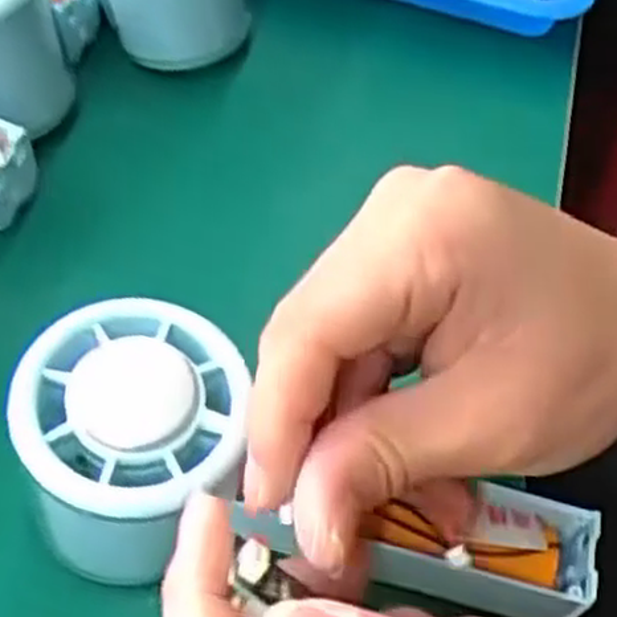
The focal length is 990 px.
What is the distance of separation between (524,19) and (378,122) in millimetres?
76

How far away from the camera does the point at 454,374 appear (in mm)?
220

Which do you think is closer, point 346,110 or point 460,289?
point 460,289

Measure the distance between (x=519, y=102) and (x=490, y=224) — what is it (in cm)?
22.8

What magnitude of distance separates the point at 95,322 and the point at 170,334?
0.062 ft

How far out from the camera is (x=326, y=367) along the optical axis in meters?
0.213

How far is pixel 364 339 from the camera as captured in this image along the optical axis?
21.2 centimetres

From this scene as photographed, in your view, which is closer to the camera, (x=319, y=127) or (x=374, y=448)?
(x=374, y=448)

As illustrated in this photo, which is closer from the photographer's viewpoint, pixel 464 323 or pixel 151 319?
pixel 464 323

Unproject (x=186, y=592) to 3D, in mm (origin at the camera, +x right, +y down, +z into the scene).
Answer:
(-24, 57, 202)

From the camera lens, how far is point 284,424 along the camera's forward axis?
0.216 metres

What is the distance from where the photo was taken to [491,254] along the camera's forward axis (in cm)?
21.1

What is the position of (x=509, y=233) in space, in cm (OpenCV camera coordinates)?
(4.4, -1.6, 21.2)

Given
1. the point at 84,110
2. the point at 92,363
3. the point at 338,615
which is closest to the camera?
the point at 338,615

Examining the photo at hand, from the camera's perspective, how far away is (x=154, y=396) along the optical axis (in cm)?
24.3

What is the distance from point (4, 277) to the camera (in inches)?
14.09

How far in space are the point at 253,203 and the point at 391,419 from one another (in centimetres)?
22.3

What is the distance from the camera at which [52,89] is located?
36.4 centimetres

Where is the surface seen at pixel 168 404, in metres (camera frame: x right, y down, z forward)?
(-0.034, 0.023, 0.242)

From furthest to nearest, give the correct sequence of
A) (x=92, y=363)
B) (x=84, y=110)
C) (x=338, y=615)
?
1. (x=84, y=110)
2. (x=92, y=363)
3. (x=338, y=615)

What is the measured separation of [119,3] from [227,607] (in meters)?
0.258

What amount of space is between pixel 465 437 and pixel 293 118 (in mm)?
232

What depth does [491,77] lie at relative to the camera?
1.376 ft
